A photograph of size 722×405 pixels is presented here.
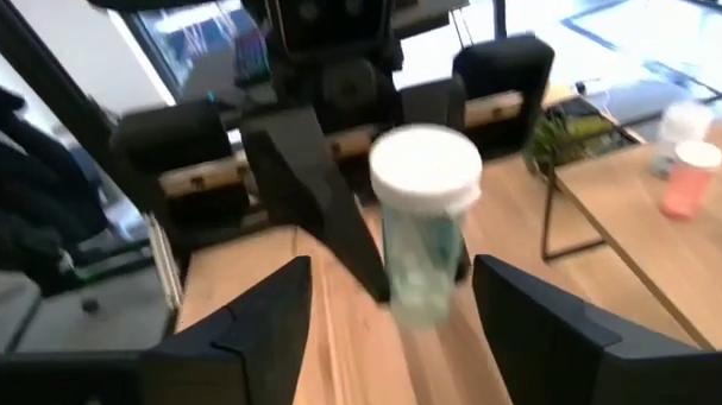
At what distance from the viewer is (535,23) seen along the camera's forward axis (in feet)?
9.584

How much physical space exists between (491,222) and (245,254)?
392mm

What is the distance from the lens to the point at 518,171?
61.9 cm

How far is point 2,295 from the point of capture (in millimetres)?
2081

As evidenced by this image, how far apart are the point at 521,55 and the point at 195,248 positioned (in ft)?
2.120

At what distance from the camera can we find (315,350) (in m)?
0.478

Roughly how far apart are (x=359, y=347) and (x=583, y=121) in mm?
438

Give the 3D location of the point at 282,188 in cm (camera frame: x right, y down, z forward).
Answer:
(-3.0, -0.5, 14.7)

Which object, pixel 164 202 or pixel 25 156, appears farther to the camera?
pixel 25 156

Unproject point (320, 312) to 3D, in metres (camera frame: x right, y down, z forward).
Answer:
(-0.054, 0.149, 0.518)

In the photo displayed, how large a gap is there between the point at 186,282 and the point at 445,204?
2.089 ft

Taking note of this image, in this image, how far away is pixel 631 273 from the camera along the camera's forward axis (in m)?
0.448

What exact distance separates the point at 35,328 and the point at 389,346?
216.2cm

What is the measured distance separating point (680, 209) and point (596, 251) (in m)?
0.179

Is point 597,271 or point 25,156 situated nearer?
point 597,271

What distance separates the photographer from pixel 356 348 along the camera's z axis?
0.466 meters

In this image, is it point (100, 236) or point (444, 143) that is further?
point (100, 236)

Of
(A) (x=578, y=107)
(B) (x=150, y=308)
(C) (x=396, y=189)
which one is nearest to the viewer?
(C) (x=396, y=189)

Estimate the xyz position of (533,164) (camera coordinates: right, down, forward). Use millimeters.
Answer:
(266, -59, 594)

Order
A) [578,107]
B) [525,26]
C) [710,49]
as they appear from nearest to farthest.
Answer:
[578,107] → [710,49] → [525,26]

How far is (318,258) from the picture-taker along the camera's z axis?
591 millimetres

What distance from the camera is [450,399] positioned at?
398 mm

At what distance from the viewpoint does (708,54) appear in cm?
210.5
